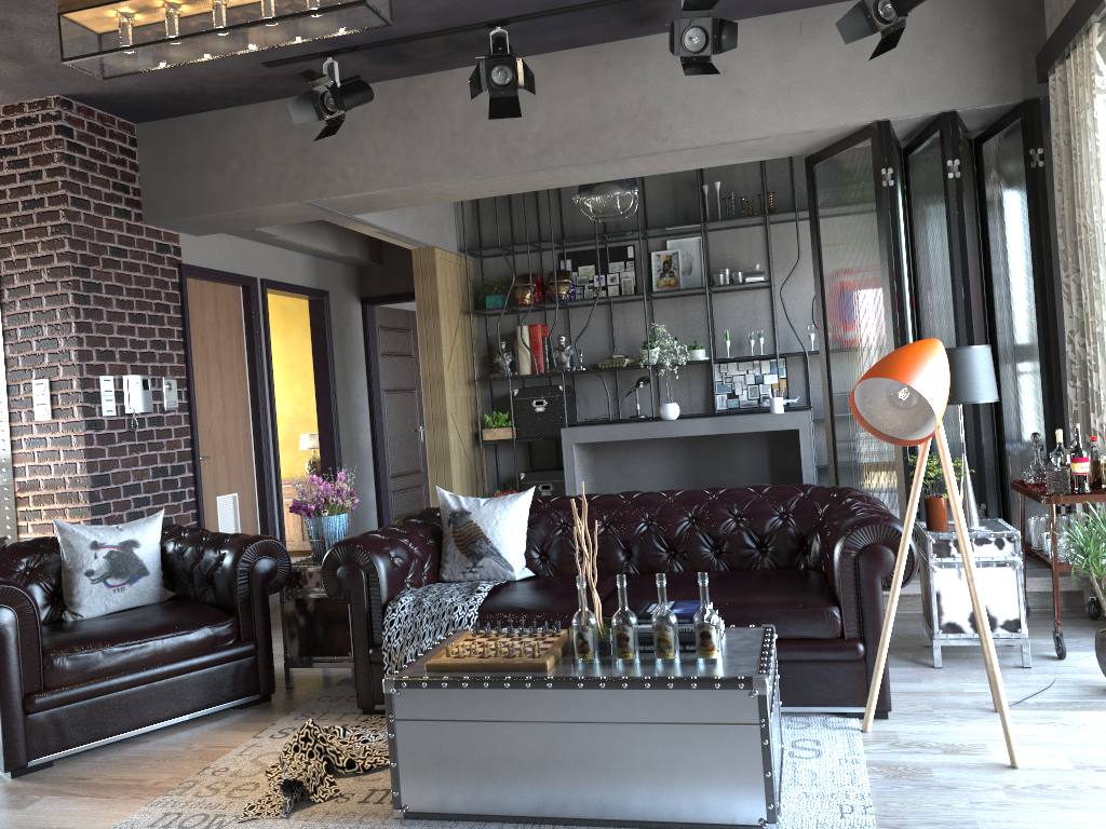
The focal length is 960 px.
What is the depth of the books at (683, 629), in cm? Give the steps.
Edges: (638, 633), (723, 630)
Actual size ~ 29.7 cm
Size in the image = sqrt((723 - 638)**2 + (633 - 630)**2) = 85 px
Distance from the camera = focal length * actual size / size in the image = 960 * 29.7 / 85 = 335.4 cm
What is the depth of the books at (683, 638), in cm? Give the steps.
Edges: (639, 646), (723, 646)
Actual size ~ 29.4 cm
Size in the image = 723 - 639 = 84 px
Distance from the camera = focal length * actual size / size in the image = 960 * 29.4 / 84 = 336.0 cm
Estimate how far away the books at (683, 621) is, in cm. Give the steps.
Edges: (639, 623), (723, 619)
Actual size ~ 29.3 cm
Size in the image = sqrt((723 - 639)**2 + (623 - 619)**2) = 84 px
Distance from the camera = focal length * actual size / size in the image = 960 * 29.3 / 84 = 334.9 cm
